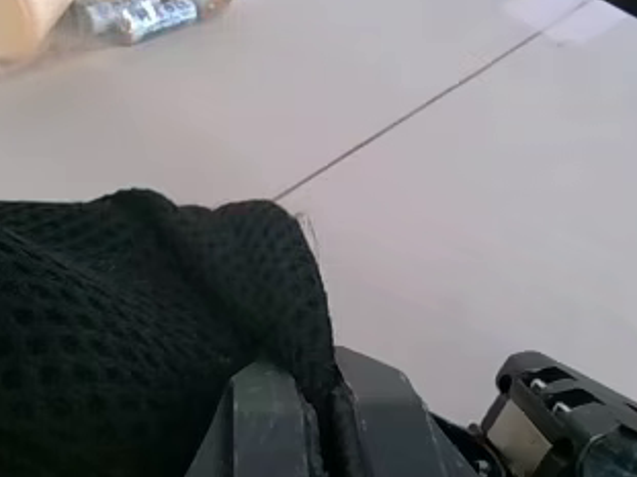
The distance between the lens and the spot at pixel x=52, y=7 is 333 millimeters.
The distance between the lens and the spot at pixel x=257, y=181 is 337 millimeters.
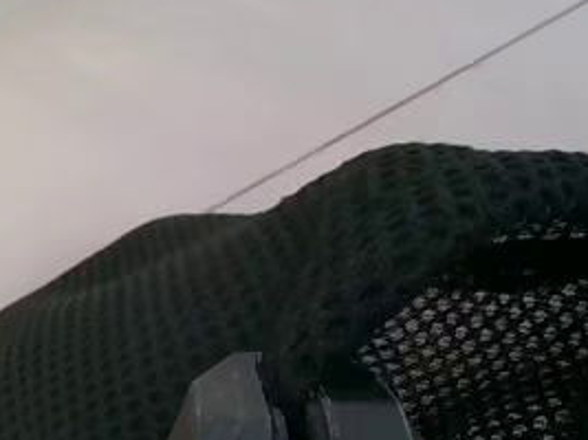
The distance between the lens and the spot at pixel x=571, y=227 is 115 millimeters.
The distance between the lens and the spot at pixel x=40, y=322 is 146 millimeters.
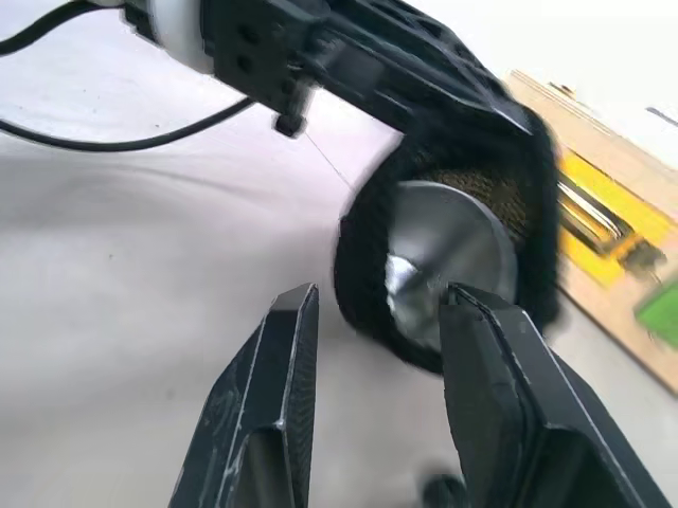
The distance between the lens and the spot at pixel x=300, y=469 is 63 millimeters.
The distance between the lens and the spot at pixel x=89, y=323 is 162 millimeters.
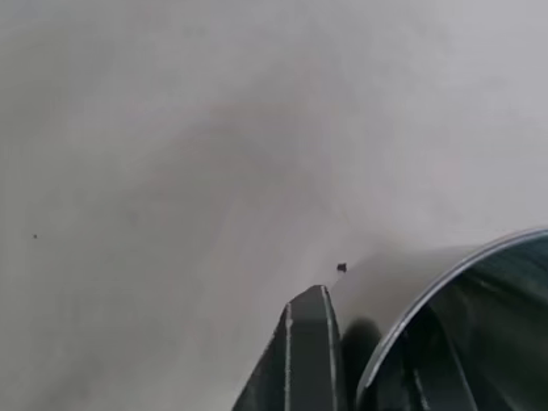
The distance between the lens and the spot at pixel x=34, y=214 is 134 millimeters.
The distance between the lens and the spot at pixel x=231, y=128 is 164 millimeters.
